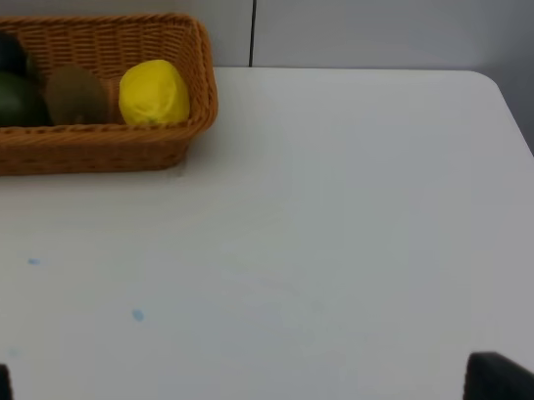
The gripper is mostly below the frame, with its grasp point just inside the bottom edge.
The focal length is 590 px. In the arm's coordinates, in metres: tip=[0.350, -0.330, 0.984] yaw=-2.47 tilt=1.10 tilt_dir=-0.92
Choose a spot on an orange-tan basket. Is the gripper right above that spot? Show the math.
Orange-tan basket: pixel (65, 147)
Spot straight below the gripper: below the picture
Offset right in the picture ≈ -0.111 m
Offset up in the picture ≈ 0.286 m
Picture right, in the arm's axes = (cos(yaw), sin(yaw)) = (cos(-2.47), sin(-2.47)) = (-0.783, -0.622)
Picture up, in the arm's axes = (-sin(yaw), cos(yaw)) = (0.622, -0.783)
Move = offset right × picture right + offset up × picture up = -0.111 × (-0.783, -0.622) + 0.286 × (0.622, -0.783) = (0.265, -0.155) m
Goal = tip + move = (0.350, -0.330) + (0.265, -0.155) = (0.615, -0.485) m
Distance to move = √(0.265² + (-0.155)²) = 0.307 m
Lined up (within 0.02 m)? 0.307 ≥ 0.02, so no
